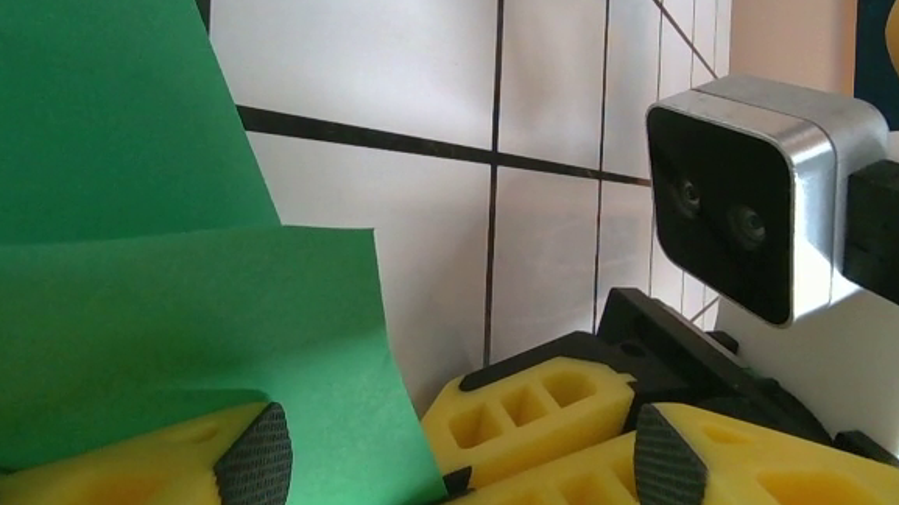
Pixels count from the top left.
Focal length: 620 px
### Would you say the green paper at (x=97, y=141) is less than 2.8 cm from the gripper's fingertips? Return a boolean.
False

